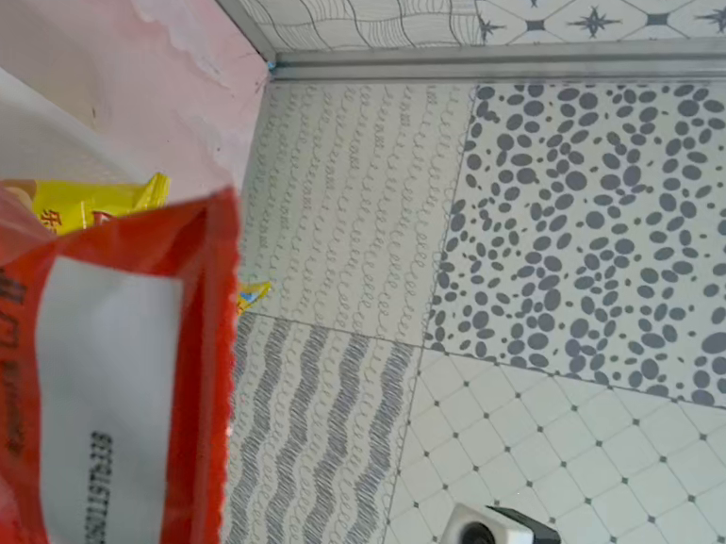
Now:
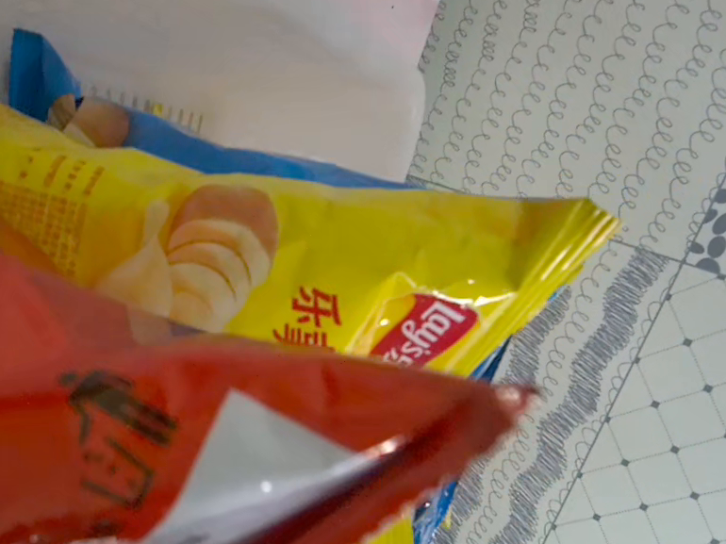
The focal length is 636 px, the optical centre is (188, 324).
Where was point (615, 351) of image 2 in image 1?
[394, 418]
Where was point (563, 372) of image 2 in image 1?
[364, 441]
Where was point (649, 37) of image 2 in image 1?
[376, 207]
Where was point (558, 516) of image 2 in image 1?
out of view
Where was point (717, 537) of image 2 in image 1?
out of view
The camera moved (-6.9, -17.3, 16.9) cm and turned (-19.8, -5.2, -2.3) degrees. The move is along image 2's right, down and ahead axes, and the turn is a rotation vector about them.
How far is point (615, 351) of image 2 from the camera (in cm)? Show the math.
In image 1: (394, 418)
Lens distortion: small
Without the rotation = (394, 418) rotated by (19.8, 5.2, 2.3) degrees = (462, 205)
Shift in x = 462 - 615 = -153 px
Pixels from centre = 462 - 188 = 274 px
Depth = (focal length * move right - pixels from centre * move ahead) / shift = (636 * (-6.9) - 274 * 16.9) / (-153) = (-4388.4 - 4630.6) / (-153) = -9019 / (-153) = 58.9 cm
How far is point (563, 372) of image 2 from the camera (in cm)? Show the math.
In image 1: (364, 441)
Lens distortion: small, but non-square pixels can throw off triangulation
Depth by eye: about 62.1 cm
